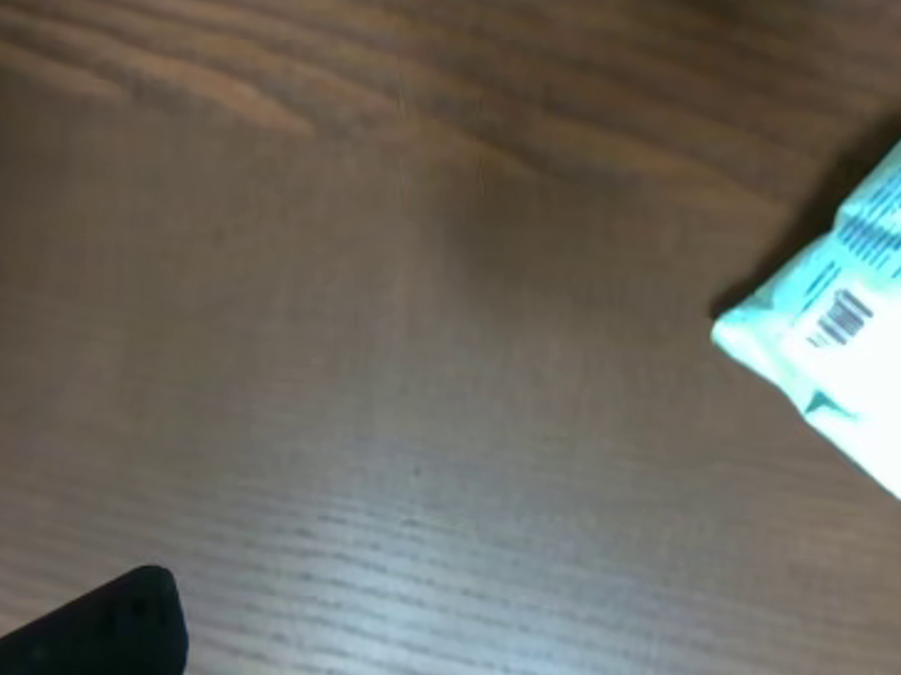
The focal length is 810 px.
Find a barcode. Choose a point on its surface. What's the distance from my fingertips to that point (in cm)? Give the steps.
Where the fingertips would meet: pixel (555, 614), depth ~ 9.5 cm
Barcode: pixel (845, 318), depth ~ 24.0 cm
Ahead = object depth - fingertip depth = 24.0 - 9.5 = 14.5 cm
Right of the fingertips ~ 8.5 cm
Down from the fingertips ~ -3.7 cm
Total distance = sqrt(ahead**2 + right**2 + down**2) = sqrt(14.5**2 + 8.5**2 + (-3.7)**2) = 17.2 cm
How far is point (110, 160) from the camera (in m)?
0.256
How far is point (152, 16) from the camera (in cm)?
25.6
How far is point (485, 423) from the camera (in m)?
0.262
